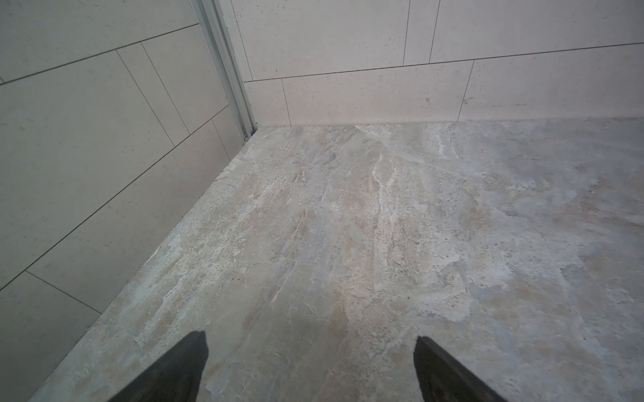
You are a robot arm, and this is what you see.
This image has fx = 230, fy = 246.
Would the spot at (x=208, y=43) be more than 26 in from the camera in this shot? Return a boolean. False
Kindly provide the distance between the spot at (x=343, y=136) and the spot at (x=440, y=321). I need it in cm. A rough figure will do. Best guess: 29 cm.
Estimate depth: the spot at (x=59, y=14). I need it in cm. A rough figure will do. It's about 22 cm away.
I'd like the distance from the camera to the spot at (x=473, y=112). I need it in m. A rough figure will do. 0.37 m or so.
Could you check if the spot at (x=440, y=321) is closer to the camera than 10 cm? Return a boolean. False
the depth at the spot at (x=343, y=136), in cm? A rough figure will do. Roughly 38 cm.
